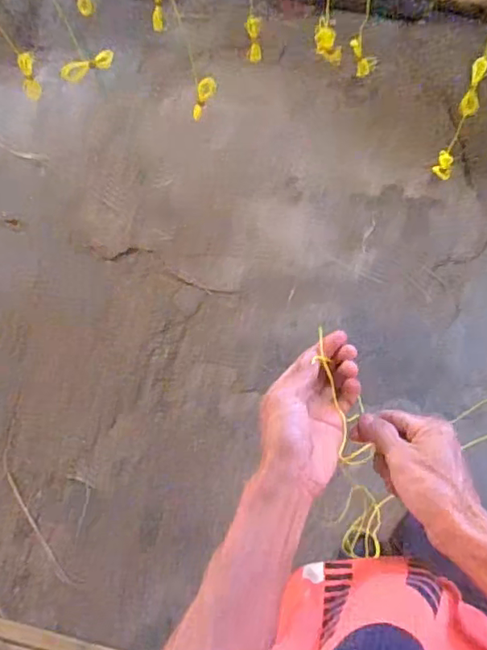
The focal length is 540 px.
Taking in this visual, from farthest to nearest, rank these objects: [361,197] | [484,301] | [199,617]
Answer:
[361,197], [484,301], [199,617]

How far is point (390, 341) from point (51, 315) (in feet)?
2.826

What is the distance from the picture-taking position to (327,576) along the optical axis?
1.348 feet

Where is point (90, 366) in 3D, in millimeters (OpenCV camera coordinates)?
(-377, 101, 1323)

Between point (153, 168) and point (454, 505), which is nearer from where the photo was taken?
point (454, 505)

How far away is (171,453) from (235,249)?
546mm

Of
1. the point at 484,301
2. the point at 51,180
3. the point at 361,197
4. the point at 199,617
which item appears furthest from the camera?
the point at 51,180

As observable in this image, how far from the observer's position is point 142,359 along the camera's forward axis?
52.70 inches

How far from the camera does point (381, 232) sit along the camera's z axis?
4.383 feet

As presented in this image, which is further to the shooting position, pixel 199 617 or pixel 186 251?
pixel 186 251

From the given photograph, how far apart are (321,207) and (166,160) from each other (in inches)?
17.66

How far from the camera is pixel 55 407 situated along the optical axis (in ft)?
4.301

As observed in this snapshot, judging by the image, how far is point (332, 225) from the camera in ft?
4.473

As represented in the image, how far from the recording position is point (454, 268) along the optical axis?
127.2 cm

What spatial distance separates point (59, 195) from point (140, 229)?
0.257 meters

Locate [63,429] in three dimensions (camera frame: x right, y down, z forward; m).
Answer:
(-0.431, 0.251, 1.295)

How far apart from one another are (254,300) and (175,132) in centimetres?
51.4

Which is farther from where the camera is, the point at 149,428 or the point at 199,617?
the point at 149,428

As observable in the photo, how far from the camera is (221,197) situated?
4.714ft

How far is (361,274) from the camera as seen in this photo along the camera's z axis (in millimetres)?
1341

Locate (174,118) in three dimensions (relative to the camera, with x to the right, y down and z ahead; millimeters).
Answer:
(-188, -559, 1443)

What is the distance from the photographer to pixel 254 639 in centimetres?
33.2

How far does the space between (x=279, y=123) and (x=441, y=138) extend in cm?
41.2
